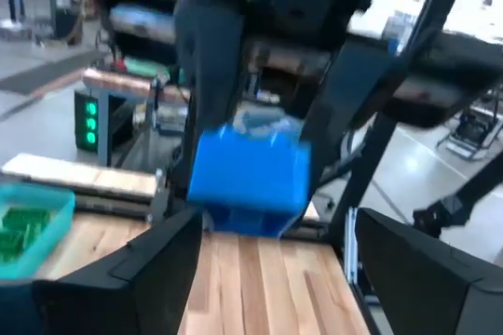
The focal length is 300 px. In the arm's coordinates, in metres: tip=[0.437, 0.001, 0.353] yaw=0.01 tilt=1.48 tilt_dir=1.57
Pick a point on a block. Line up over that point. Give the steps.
Block: pixel (251, 177)
Going straight down, the gripper lands at: (285, 222)
Gap right in the image ~ -0.016 m
Gap up in the image ~ -0.011 m (as if seen from straight overhead; perspective puts the point's pixel above the landing spot)
Image right, in the arm's axes = (cos(yaw), sin(yaw)) = (cos(0.01), sin(0.01)) = (1.000, 0.010)
Image up, in the arm's axes = (-sin(yaw), cos(yaw)) = (-0.010, 1.000)
Move = gap right * image right + gap up * image up = -0.016 * (1.000, 0.010) + (-0.011) * (-0.010, 1.000) = (-0.016, -0.011) m
New position = tip + move = (0.437, 0.001) + (-0.016, -0.011) = (0.421, -0.010) m
Distance to move = sqrt((-0.016)**2 + (-0.011)**2) = 0.019 m
Lined up to begin with (within 0.02 m)? 0.019 < 0.02, so yes
